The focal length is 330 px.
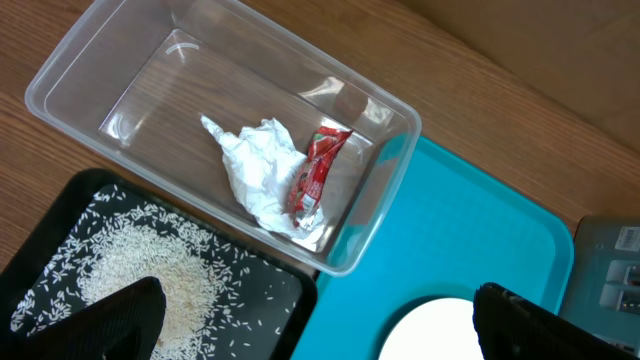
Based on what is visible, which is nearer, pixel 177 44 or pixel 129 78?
pixel 129 78

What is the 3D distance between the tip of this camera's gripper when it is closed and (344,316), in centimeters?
31.0

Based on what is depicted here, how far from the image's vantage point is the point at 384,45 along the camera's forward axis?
0.451 m

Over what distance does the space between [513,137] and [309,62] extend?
0.329 m

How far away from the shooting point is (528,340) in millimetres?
72

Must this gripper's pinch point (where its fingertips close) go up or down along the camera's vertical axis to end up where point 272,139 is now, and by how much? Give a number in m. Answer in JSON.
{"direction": "up", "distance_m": 0.080}

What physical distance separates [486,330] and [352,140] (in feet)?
1.105

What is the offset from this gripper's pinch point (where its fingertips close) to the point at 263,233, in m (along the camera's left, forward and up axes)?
(0.056, 0.225, -0.018)

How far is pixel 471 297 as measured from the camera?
0.416 meters

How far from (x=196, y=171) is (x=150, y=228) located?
0.257 ft

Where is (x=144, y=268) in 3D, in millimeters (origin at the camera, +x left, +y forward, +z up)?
(189, 343, -93)

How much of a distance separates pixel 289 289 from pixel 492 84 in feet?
1.341

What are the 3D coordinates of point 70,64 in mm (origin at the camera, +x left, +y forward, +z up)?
(221, 283, 103)

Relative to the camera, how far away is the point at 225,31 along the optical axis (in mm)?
353

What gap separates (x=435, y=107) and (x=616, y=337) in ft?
1.110

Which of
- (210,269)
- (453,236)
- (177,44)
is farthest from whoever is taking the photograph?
(453,236)

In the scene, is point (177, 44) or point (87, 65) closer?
point (87, 65)

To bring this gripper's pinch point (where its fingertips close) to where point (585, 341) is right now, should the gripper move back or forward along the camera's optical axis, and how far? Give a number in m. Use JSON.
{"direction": "back", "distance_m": 0.034}

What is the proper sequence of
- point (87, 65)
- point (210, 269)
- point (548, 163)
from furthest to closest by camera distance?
point (548, 163) > point (210, 269) > point (87, 65)

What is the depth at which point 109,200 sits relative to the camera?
0.346 metres

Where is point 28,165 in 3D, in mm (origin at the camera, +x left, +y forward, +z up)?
(308, 338, 17)

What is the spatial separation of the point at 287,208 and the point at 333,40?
0.239 meters

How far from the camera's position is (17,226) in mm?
326

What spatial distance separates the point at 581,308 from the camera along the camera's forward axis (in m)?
0.406

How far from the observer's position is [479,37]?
45.9 cm

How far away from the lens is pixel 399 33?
45.9cm

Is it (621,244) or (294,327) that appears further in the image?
(621,244)
